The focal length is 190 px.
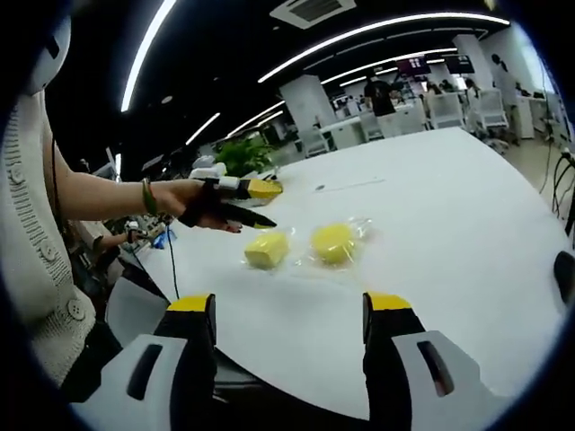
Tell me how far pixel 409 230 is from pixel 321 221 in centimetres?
22.9

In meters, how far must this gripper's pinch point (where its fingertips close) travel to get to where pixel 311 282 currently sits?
0.200

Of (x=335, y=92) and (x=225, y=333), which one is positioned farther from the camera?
(x=335, y=92)

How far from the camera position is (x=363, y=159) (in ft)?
2.577

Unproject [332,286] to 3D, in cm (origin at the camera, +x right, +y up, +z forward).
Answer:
(7.1, -11.9, 28.4)

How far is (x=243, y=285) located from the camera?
1.273 feet

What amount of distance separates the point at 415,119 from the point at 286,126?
3866 millimetres

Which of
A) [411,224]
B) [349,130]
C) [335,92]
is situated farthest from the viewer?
[335,92]

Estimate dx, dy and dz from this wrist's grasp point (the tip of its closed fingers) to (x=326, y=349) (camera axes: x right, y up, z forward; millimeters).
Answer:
(37, -118, 65)

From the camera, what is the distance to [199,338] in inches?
2.45

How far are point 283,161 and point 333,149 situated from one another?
6.638ft

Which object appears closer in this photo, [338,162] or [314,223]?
[314,223]

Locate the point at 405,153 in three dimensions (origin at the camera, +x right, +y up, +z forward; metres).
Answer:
(0.467, 0.237, 0.630)

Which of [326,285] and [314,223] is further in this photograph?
[314,223]

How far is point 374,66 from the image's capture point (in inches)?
160.69

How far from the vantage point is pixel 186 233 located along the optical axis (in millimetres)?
1043

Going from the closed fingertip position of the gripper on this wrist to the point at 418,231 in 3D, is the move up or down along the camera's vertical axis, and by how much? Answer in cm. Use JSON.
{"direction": "up", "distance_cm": 2.2}

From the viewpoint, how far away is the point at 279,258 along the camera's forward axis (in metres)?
0.413

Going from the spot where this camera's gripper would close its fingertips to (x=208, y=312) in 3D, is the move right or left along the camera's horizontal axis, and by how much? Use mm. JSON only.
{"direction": "left", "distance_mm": 53}

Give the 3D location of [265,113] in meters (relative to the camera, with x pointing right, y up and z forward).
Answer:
(-0.703, 3.014, 5.153)

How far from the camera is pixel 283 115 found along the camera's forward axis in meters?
5.171

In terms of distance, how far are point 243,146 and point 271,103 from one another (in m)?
5.114

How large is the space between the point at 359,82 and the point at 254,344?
6.463 m

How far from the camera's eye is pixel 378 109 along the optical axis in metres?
2.282

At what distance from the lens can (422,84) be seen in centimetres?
203.8

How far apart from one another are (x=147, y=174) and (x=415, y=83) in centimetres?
691.3

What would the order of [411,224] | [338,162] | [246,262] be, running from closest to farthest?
[411,224] → [246,262] → [338,162]
